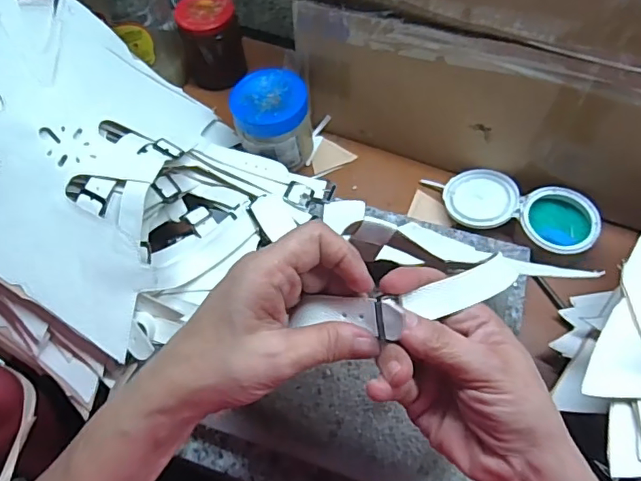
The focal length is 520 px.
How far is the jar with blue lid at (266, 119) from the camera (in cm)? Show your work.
Edges: (290, 70), (290, 171)
Actual size: about 10.2 cm
Size in the image = 171 - 70 = 101 px
Distance from the camera = focal length * actual size / size in the image = 520 * 10.2 / 101 = 52.5 cm
